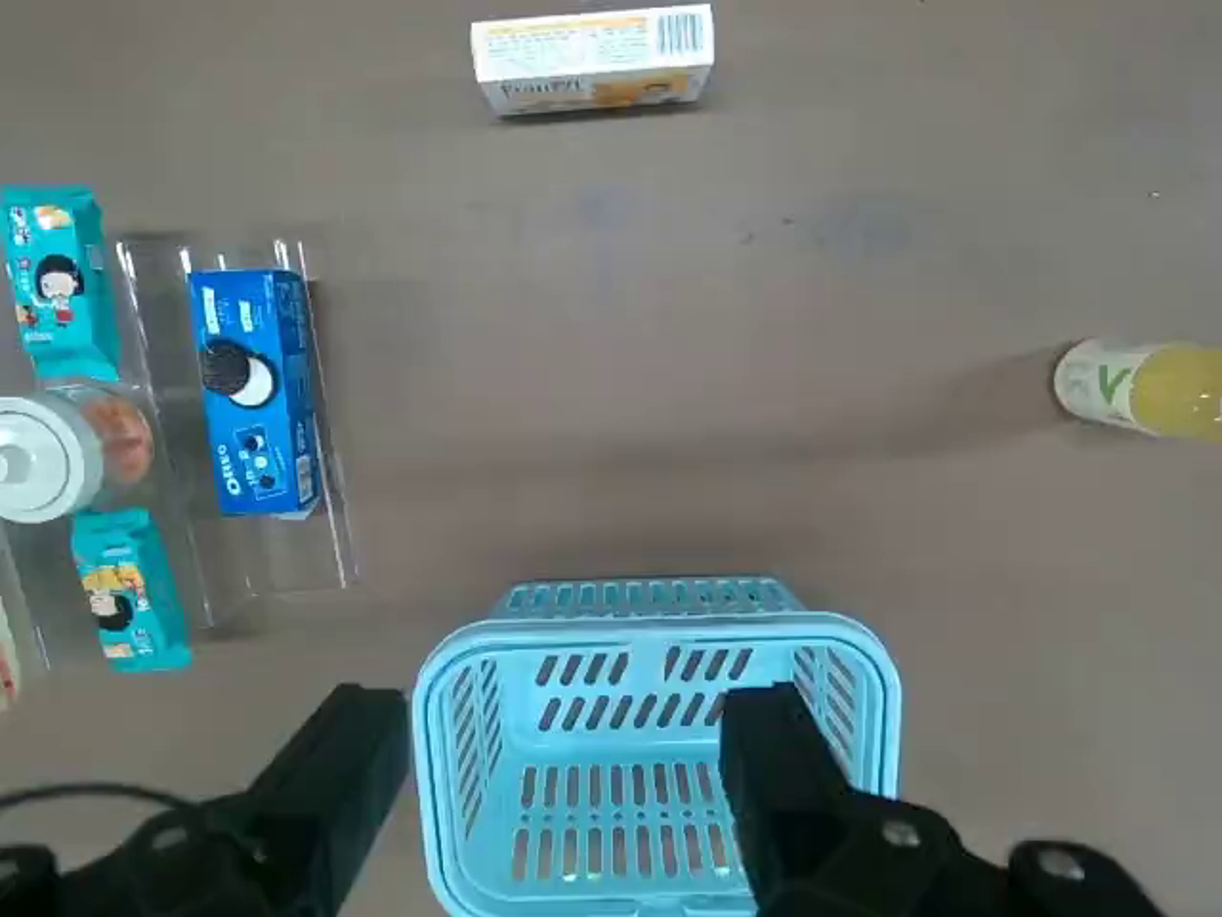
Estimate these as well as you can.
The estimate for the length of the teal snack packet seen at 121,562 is 11.9 centimetres.
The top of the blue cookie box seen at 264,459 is 8.8 centimetres above the table.
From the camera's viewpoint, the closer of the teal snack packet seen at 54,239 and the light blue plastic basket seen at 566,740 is the teal snack packet.
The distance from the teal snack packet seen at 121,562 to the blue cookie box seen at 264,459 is 11.5 centimetres.
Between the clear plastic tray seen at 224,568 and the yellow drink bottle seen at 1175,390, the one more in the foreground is the yellow drink bottle.
